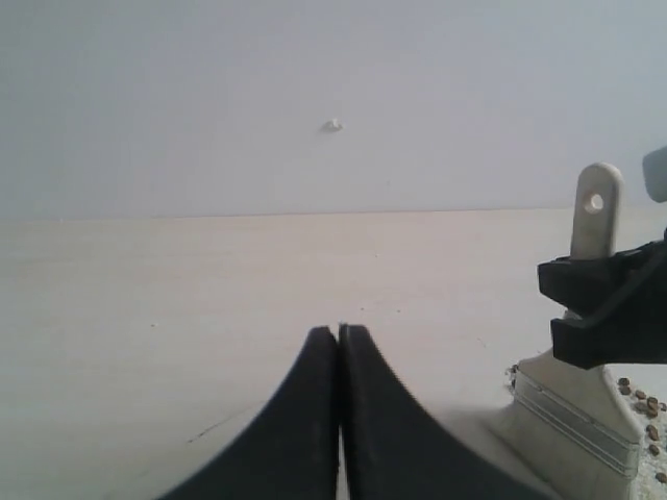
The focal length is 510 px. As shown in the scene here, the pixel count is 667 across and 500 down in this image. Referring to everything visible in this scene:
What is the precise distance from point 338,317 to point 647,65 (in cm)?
54.7

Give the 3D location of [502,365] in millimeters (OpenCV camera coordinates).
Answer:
(152, 123, 458)

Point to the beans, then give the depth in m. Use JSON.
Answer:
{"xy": [644, 400], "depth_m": 0.429}

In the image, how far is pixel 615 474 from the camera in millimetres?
306

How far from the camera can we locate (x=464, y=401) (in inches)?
16.41

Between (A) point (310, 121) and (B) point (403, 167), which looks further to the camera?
(B) point (403, 167)

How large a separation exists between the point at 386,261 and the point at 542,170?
0.303 metres

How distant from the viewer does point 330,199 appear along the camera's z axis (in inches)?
27.82

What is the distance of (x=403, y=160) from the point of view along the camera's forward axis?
698 millimetres

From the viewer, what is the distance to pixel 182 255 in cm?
59.0

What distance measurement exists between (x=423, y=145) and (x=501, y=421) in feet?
1.281

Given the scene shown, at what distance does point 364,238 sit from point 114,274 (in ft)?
0.973

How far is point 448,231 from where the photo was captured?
689 millimetres

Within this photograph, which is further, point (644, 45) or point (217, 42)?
point (644, 45)

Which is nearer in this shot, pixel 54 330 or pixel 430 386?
pixel 430 386

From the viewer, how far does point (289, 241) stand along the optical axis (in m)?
0.638

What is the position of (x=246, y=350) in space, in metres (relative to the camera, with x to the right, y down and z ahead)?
(-0.075, 0.109, 0.453)

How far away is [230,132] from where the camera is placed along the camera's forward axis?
0.633 meters
